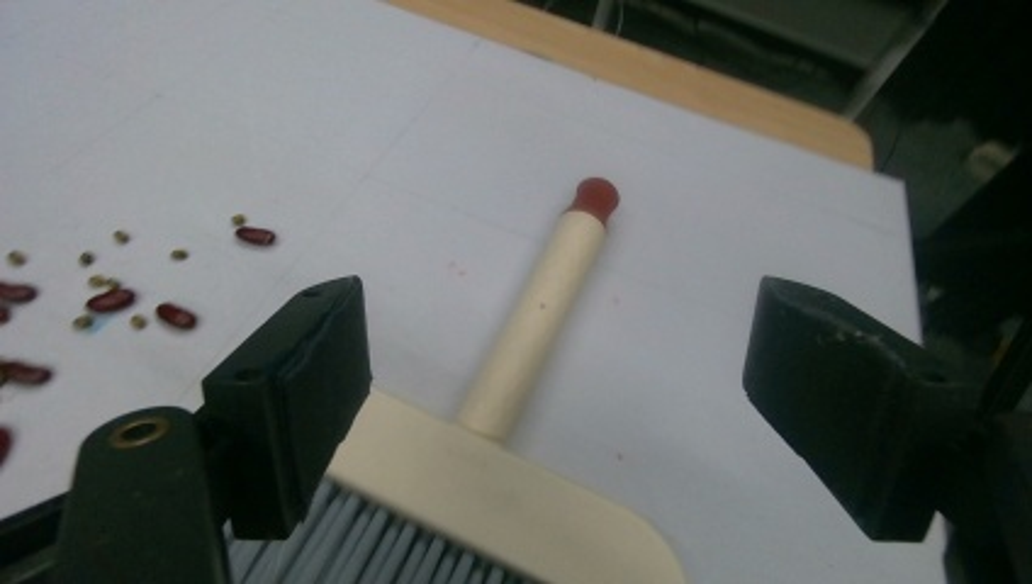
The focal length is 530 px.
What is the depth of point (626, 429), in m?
0.206
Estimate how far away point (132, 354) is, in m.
0.191
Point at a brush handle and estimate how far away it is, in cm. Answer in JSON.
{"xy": [502, 385], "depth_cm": 20.4}
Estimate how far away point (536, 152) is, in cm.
29.2
